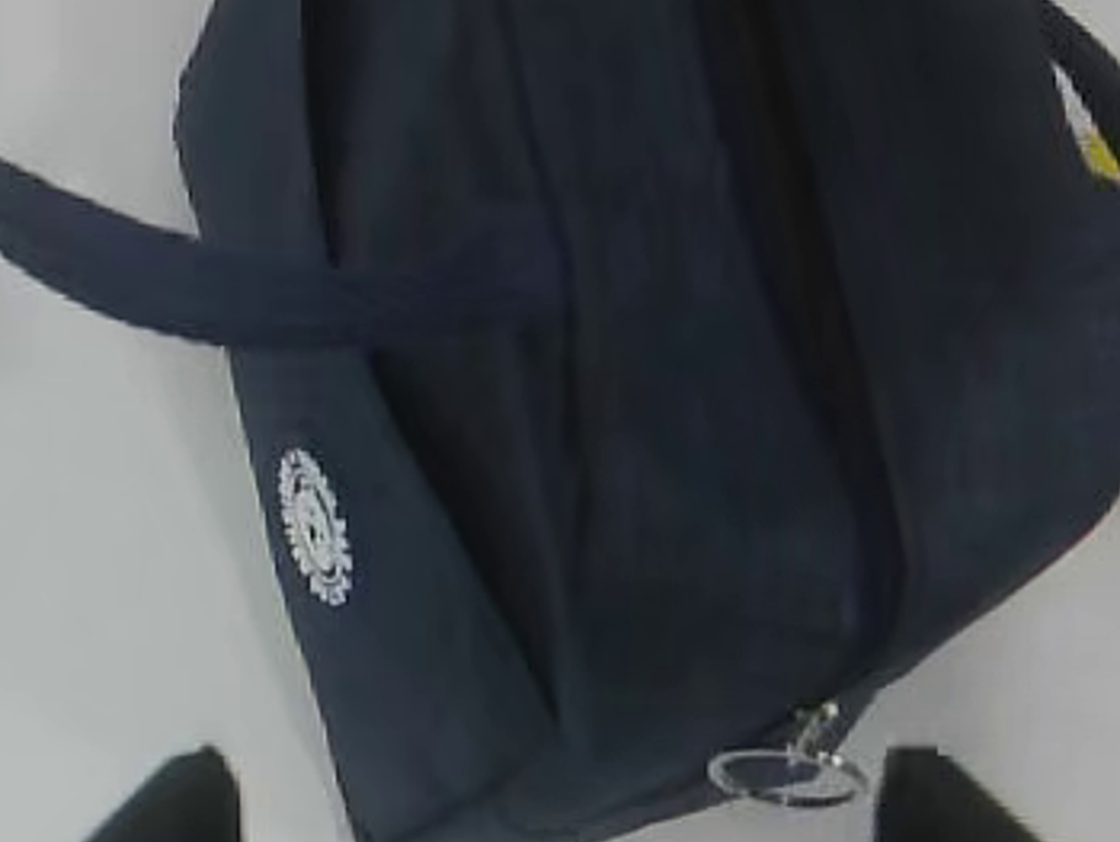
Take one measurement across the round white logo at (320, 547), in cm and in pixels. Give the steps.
Real size ≈ 3.3 cm
Edge pixels: (289, 454), (339, 602)
Size in pixels = √((339 - 289)² + (602 - 454)²) = 156 px
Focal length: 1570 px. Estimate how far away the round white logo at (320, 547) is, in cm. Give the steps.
Distance = focal length × real size / size in pixels = 1570 × 3.3 / 156 = 33.2 cm
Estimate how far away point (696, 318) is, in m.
0.231
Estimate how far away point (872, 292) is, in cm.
24.6
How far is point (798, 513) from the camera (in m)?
0.233
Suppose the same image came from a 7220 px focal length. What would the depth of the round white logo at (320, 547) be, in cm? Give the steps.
Distance = focal length × real size / size in pixels = 7220 × 3.3 / 156 = 152.7 cm
